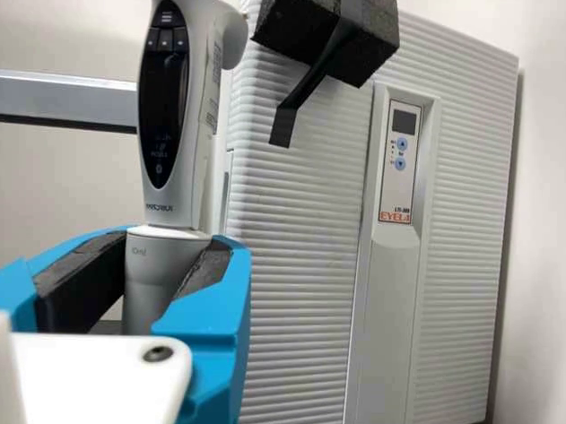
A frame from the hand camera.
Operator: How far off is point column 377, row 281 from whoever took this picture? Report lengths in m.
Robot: about 0.369 metres
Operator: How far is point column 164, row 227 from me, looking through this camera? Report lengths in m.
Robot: about 0.124 metres
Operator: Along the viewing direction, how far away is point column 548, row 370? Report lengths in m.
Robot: about 0.390 metres
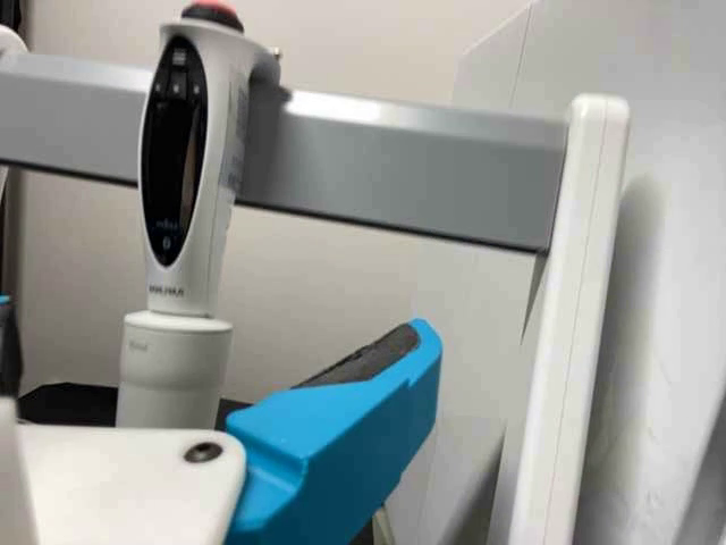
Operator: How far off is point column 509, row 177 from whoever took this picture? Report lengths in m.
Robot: about 0.184 metres
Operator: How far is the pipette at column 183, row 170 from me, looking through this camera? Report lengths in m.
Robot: about 0.170 metres
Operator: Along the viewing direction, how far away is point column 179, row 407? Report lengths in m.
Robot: about 0.168 metres
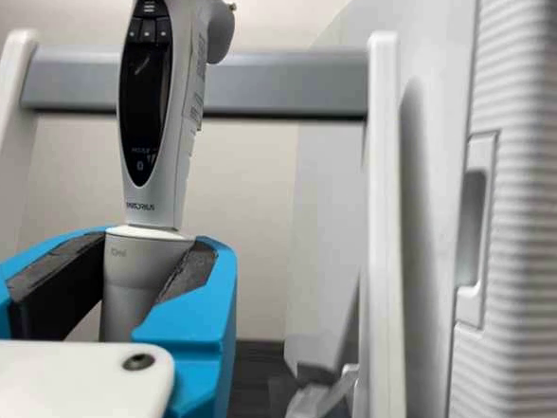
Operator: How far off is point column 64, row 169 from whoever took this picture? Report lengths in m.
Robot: about 0.977 metres
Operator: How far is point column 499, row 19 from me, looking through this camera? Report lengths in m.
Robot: about 0.232 metres
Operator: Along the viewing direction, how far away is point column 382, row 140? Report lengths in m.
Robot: about 0.269 metres
